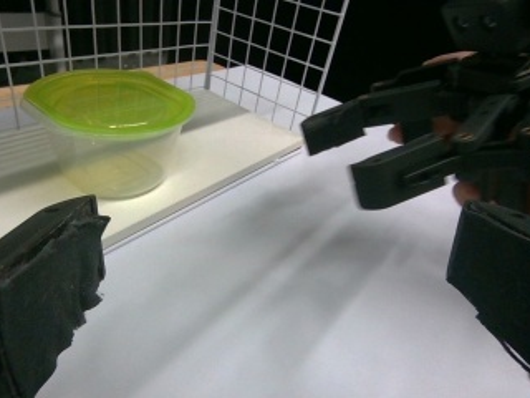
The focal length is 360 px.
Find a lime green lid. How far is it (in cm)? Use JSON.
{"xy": [111, 103], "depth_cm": 26.1}
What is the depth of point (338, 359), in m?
0.201
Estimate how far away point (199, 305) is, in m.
0.213
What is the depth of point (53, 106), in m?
0.223
